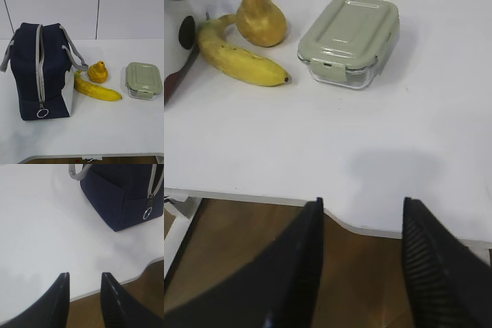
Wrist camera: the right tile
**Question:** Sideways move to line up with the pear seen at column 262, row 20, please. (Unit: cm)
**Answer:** Around 13.1cm left.

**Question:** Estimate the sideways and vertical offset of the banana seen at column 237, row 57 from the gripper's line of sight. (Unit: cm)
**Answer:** Slide 15.6cm left and 0.2cm up.

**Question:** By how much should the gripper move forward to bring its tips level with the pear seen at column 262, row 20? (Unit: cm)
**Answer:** Approximately 41.1cm.

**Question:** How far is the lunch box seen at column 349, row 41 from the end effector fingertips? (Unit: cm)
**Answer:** Around 33.6cm, I'd say.

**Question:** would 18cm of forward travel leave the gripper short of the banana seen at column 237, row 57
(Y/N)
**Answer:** Y.

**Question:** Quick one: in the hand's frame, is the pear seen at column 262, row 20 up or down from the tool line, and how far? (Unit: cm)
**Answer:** Around 4.4cm up, I think.

